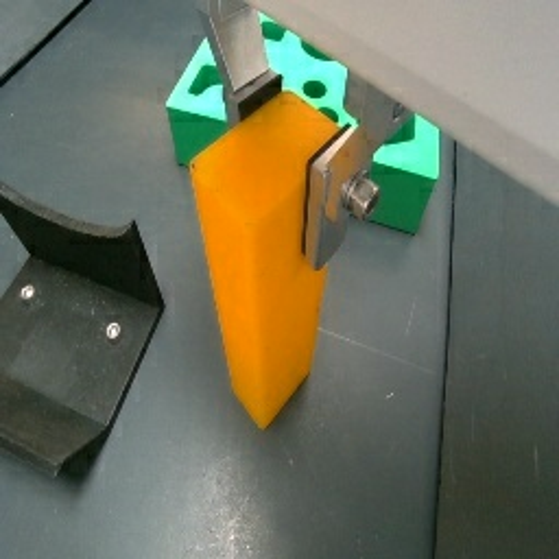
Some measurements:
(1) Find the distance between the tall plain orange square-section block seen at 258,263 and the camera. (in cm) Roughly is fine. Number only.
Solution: 13
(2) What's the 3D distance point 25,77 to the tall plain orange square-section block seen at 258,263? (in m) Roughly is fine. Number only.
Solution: 0.42
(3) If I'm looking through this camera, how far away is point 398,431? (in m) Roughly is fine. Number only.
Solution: 0.23
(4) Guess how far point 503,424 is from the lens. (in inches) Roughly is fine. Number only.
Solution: 8
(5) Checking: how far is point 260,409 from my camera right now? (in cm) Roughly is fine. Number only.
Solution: 22
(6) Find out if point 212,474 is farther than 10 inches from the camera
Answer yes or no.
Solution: No.
